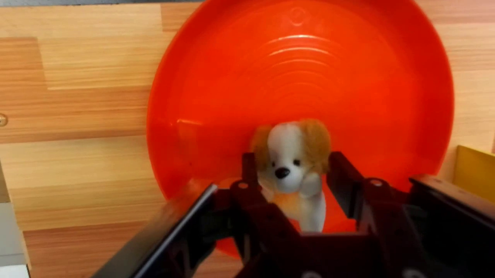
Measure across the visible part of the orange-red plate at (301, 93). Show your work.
Real size: about 18.0 cm
Edge pixels: (149, 101), (453, 90)
Apparent size = sqrt((453 - 149)^2 + (101 - 90)^2) = 304 px
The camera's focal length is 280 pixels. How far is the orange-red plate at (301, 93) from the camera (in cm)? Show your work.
Depth = focal length * real size / apparent size = 280 * 18.0 / 304 = 16.6 cm
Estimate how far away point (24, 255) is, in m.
0.20
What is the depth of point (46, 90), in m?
0.17
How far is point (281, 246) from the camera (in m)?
0.08
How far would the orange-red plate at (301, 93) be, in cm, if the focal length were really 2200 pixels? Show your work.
Depth = focal length * real size / apparent size = 2200 * 18.0 / 304 = 130.3 cm
